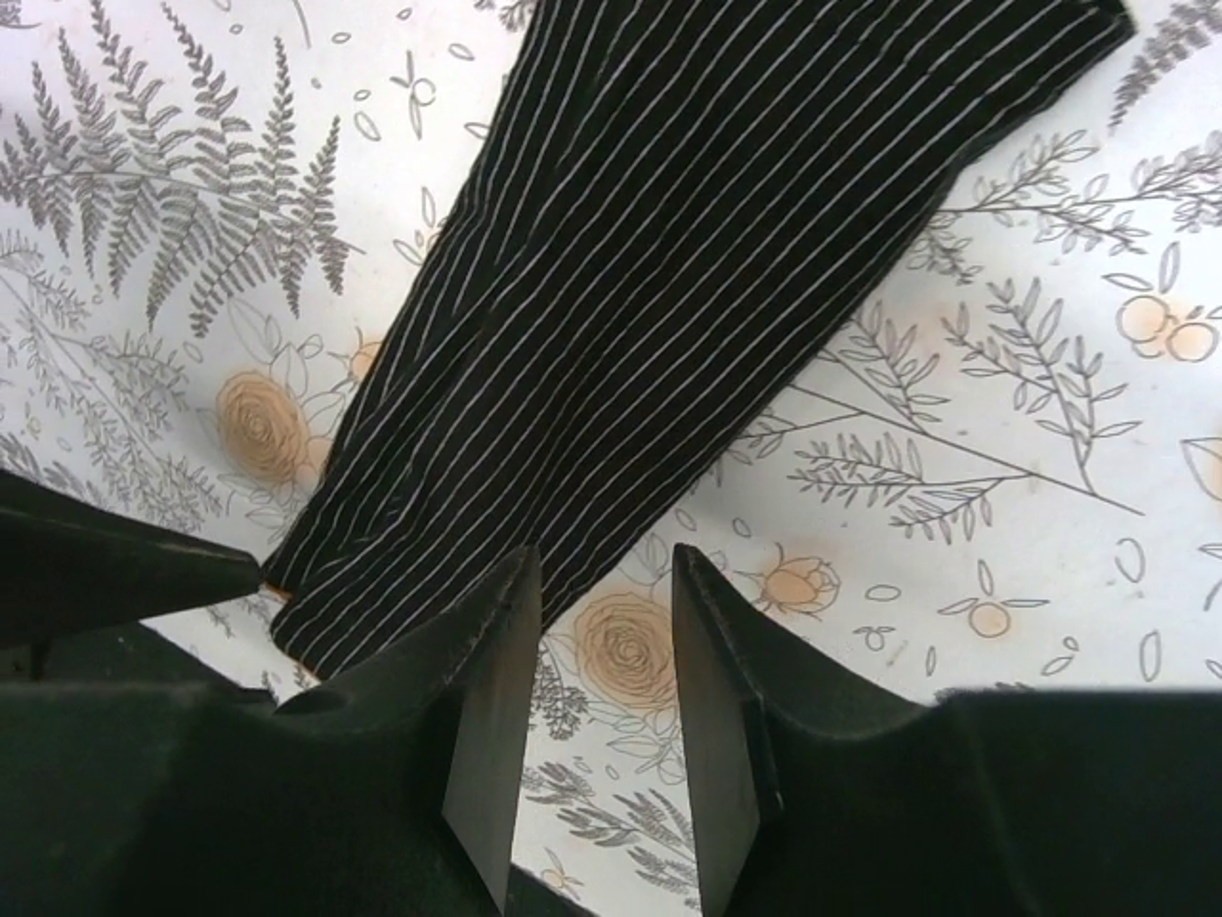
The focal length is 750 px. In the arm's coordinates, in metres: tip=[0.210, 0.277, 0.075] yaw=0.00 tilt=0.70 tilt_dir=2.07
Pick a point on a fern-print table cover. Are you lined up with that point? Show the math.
Fern-print table cover: at (978, 497)
Going straight down, the gripper lands at: (682, 490)
Gap right in the picture ≈ 0.070 m
Gap up in the picture ≈ 0.004 m
Picture right, in the arm's axes = (cos(yaw), sin(yaw)) = (cos(0.00), sin(0.00)) = (1.000, 0.000)
Picture up, in the arm's axes = (-sin(yaw), cos(yaw)) = (0.000, 1.000)
Move = gap right × picture right + gap up × picture up = 0.070 × (1.000, 0.000) + 0.004 × (0.000, 1.000) = (0.070, 0.004) m
New position = tip + move = (0.210, 0.277) + (0.070, 0.004) = (0.280, 0.281) m
Length of the move = √(0.070² + 0.004²) = 0.070 m
Lined up (within 0.02 m)? 0.070 ≥ 0.02, so no
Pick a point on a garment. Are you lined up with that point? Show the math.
Garment: at (701, 176)
Going straight down, the gripper lands at: (682, 490)
Gap right in the picture ≈ 0.005 m
Gap up in the picture ≈ 0.076 m
Picture right, in the arm's axes = (cos(yaw), sin(yaw)) = (cos(0.00), sin(0.00)) = (1.000, 0.000)
Picture up, in the arm's axes = (-sin(yaw), cos(yaw)) = (0.000, 1.000)
Move = gap right × picture right + gap up × picture up = 0.005 × (1.000, 0.000) + 0.076 × (0.000, 1.000) = (0.005, 0.076) m
New position = tip + move = (0.210, 0.277) + (0.005, 0.076) = (0.215, 0.353) m
Length of the move = √(0.005² + 0.076²) = 0.076 m
Lined up (within 0.02 m)? 0.076 ≥ 0.02, so no
